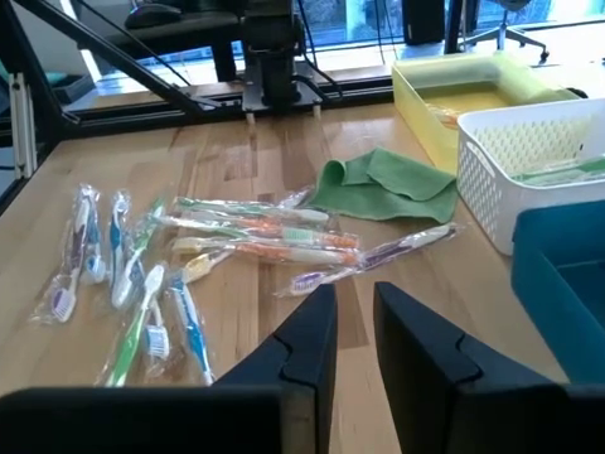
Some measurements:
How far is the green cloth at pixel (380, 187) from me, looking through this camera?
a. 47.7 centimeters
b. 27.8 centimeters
a
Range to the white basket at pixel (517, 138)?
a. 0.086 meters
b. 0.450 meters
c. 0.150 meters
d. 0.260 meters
b
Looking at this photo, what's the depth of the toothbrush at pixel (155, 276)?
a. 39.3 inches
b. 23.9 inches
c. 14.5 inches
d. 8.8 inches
c
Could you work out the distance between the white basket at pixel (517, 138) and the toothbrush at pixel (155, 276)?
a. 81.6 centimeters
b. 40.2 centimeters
b
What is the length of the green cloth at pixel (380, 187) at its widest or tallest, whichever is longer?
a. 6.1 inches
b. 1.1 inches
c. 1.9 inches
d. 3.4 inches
a
